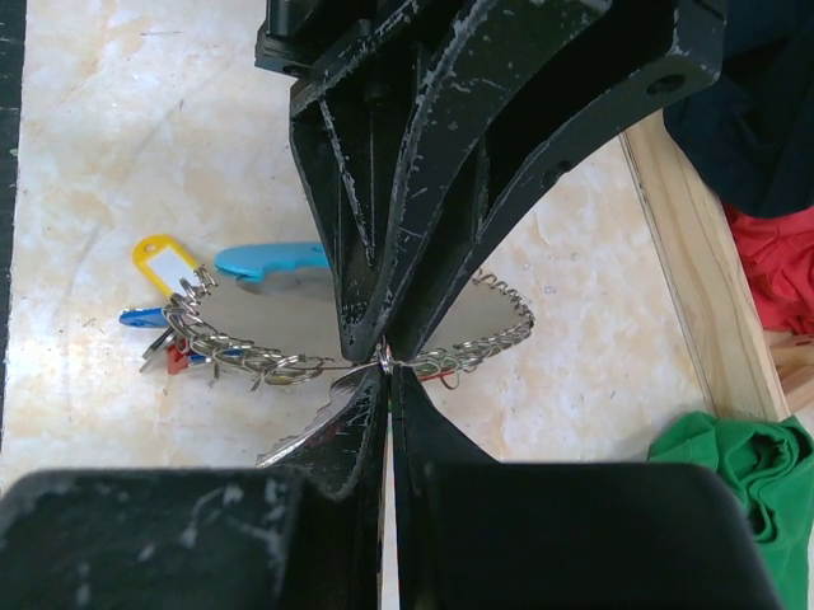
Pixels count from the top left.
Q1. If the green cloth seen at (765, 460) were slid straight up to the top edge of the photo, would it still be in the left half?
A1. no

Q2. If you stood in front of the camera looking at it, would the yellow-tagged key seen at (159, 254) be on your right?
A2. yes

